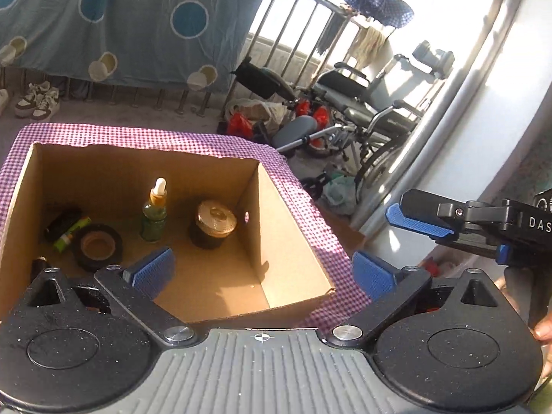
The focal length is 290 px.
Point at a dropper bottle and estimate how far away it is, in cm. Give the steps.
Location: (153, 212)
Endpoints: (142, 208), (166, 210)
Size in the image = √((166 - 142)² + (210 - 208)²) = 24 px
True size ≈ 2.9 cm
Distance from the camera = focal length × true size / size in the image = 290 × 2.9 / 24 = 35.0 cm
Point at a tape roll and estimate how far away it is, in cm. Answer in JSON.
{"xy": [96, 244], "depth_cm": 30.0}
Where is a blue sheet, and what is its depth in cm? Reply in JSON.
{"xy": [128, 9], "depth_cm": 110.1}
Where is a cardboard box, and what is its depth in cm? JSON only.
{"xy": [265, 277], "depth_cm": 36.1}
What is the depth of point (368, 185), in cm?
140.6
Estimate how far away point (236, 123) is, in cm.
144.9
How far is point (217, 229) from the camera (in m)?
0.36
